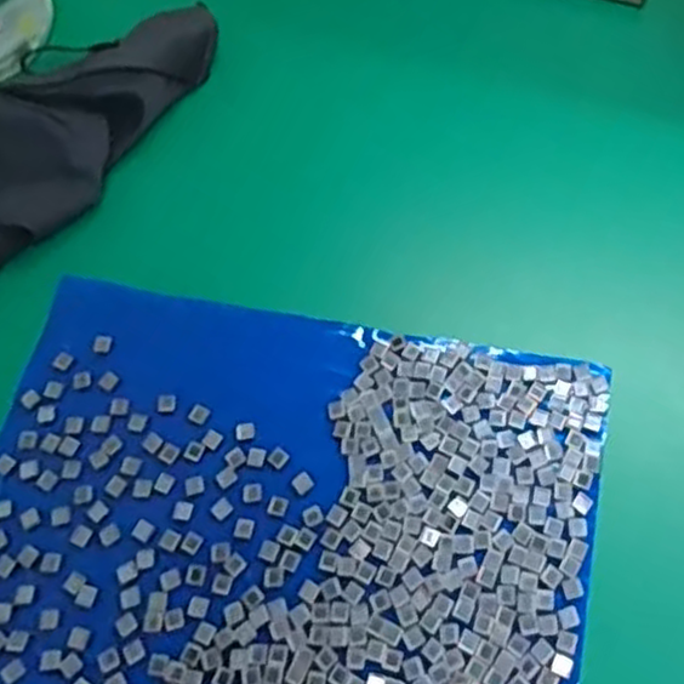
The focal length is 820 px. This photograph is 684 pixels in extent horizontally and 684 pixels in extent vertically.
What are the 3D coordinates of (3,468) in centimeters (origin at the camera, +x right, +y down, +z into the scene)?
(-12.5, 4.6, 33.7)

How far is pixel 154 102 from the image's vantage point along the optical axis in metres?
0.375

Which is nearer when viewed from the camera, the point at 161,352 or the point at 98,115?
the point at 161,352

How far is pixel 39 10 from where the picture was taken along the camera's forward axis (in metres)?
0.429

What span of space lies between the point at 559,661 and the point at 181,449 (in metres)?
0.155

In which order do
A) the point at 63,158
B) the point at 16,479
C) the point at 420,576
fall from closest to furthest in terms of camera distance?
1. the point at 420,576
2. the point at 16,479
3. the point at 63,158

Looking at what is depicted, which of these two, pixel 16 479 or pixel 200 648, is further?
pixel 16 479

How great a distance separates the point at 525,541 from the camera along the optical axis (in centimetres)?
28.8

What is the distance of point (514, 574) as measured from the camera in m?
0.285

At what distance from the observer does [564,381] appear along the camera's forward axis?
30.7 cm

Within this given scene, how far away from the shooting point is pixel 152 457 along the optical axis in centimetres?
32.7

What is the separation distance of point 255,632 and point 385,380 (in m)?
0.097

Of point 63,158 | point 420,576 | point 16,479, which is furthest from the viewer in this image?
point 63,158

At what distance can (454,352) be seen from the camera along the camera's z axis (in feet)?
1.044

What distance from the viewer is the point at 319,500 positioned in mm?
308

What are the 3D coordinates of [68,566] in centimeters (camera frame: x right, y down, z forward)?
(-9.5, 7.8, 31.9)

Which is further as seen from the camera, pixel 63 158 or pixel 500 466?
pixel 63 158

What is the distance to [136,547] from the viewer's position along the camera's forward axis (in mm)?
316

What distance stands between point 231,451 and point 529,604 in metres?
0.122

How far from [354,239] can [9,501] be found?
0.191 meters

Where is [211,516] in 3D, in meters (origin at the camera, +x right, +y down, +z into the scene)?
(-0.045, 0.062, 0.314)

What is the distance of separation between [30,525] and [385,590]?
0.435 ft

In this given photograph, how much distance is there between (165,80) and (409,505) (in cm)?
21.9
